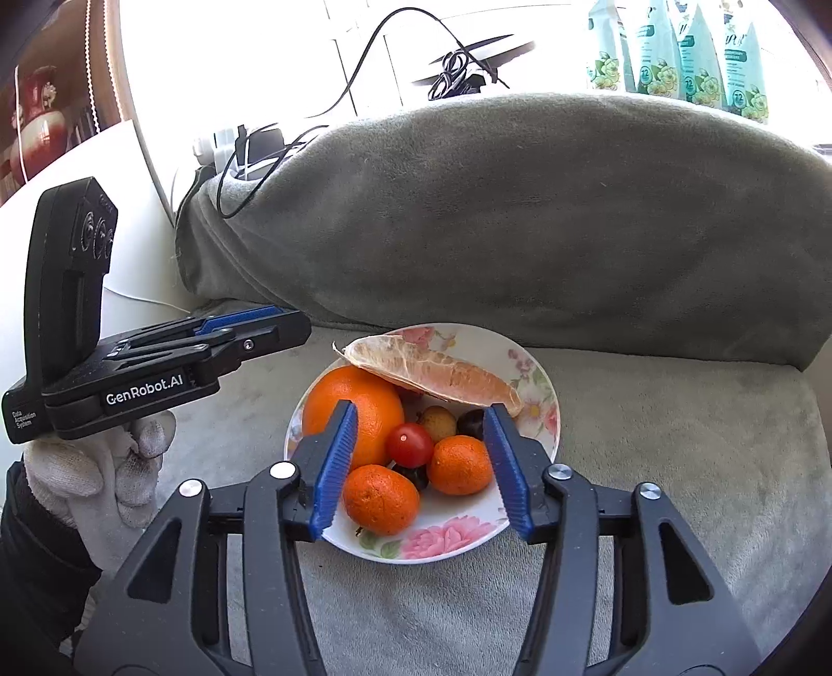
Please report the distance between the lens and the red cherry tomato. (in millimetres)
162 mm

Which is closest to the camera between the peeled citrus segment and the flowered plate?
the flowered plate

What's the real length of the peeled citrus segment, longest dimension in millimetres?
107 mm

